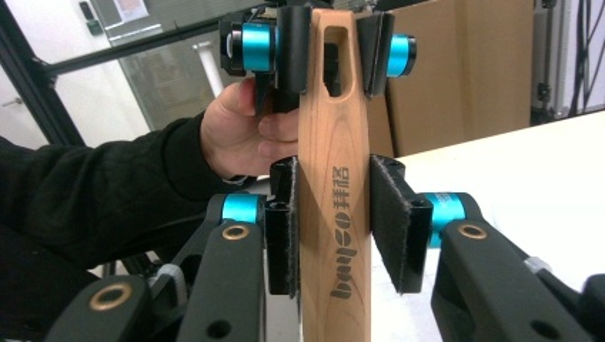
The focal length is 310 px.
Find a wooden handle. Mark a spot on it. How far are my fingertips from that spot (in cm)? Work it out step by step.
Where the fingertips would meet: pixel (326, 194), depth ≈ 11.2 cm
Wooden handle: pixel (333, 126), depth ≈ 8.9 cm
Forward = object depth − fingertip depth = 8.9 − 11.2 = -2.3 cm
Right of the fingertips ≈ 0.0 cm
Down from the fingertips ≈ -2.1 cm
Distance = √(forward² + right² + down²) = √((-2.3)² + 0.0² + (-2.1)²) = 3.1 cm
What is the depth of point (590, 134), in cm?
45.5
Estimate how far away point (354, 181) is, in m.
0.092
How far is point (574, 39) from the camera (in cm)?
101.9
